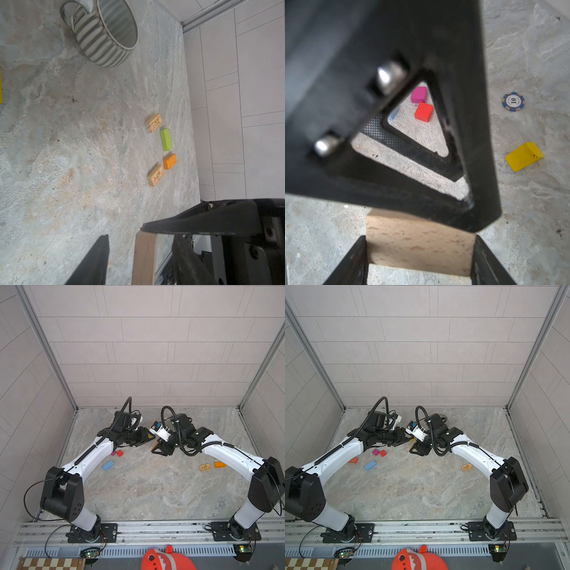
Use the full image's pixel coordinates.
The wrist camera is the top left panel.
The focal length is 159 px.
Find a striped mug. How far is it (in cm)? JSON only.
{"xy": [105, 37], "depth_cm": 23.9}
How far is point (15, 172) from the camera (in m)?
0.207
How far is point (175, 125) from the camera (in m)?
0.554
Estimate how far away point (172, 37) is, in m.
0.559
